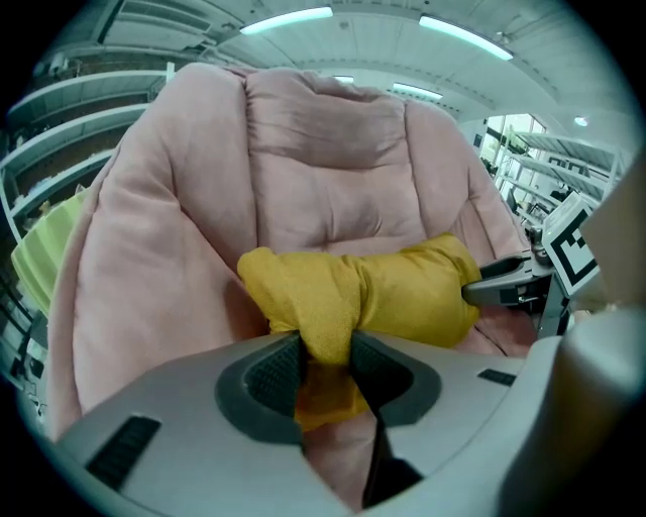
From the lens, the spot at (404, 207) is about 294 millimetres away.
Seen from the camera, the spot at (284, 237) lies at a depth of 221 millimetres.
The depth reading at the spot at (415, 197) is 300 millimetres.
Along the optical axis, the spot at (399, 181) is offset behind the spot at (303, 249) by 55 millimetres.
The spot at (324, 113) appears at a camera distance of 200 millimetres.
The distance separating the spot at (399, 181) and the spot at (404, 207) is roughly 59 millimetres.
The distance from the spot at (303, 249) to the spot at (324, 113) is 233 millimetres.
